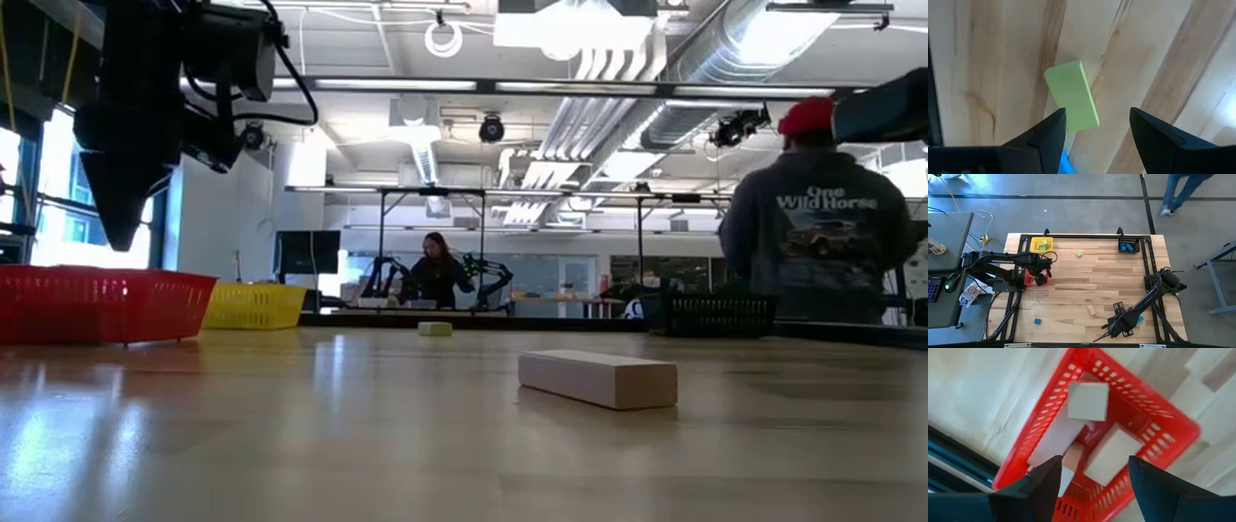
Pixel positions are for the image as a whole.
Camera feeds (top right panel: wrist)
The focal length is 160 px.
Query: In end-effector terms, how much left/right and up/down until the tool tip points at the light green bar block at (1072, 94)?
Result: Just 0.8 in left and 0.3 in up.
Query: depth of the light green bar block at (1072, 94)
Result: Roughly 4.9 in from the viewpoint.
